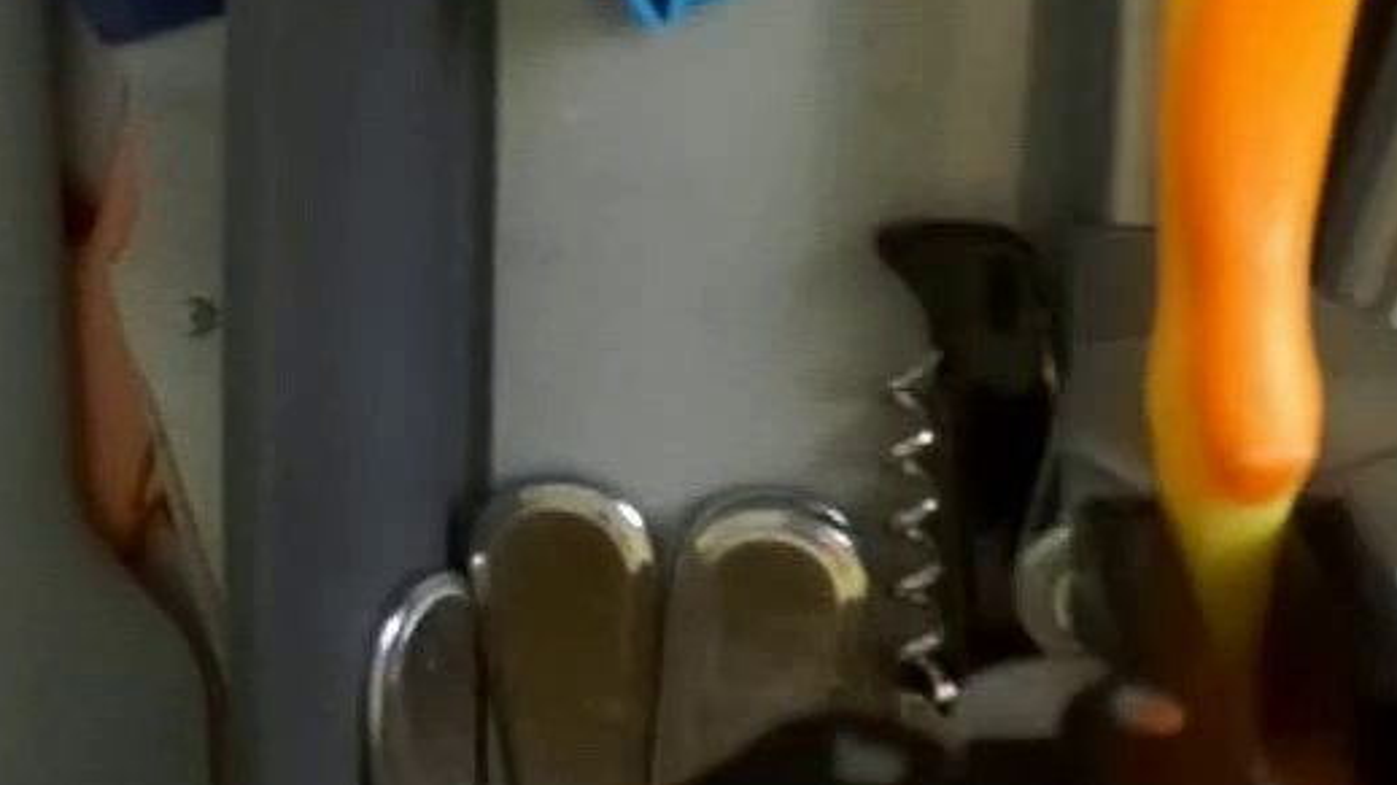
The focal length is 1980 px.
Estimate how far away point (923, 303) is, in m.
0.245
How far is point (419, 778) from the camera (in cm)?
25.5
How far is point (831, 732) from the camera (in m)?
0.121
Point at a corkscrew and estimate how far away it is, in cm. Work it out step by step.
Pixel: (974, 392)
Edges: (964, 223), (976, 668)
Span in the image = √((976 - 964)² + (668 - 223)²) = 445 px
True span ≈ 5.7 cm
Distance from the camera = focal length · true span / span in the image = 1980 · 5.7 / 445 = 25.4 cm
